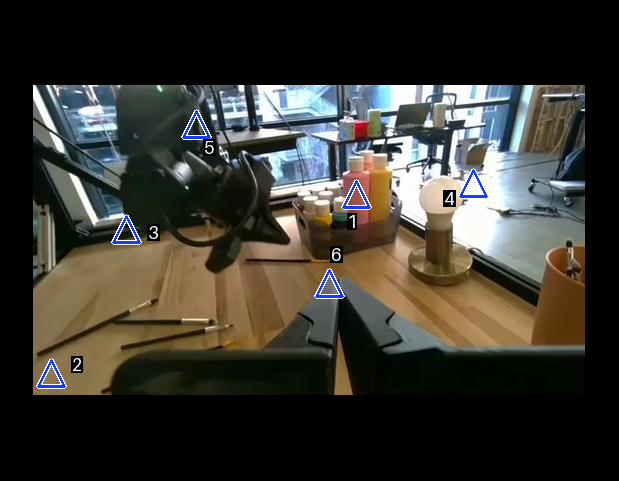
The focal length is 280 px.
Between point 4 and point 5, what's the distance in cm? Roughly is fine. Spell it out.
three hundred eighty-two centimetres
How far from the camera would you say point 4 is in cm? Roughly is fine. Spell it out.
three hundred forty-five centimetres
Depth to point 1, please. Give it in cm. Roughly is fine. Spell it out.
fifty-two centimetres
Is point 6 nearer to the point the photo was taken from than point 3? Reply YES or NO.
YES
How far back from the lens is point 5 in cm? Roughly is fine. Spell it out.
thirty-one centimetres
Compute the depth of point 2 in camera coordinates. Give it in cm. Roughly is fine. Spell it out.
thirty-three centimetres
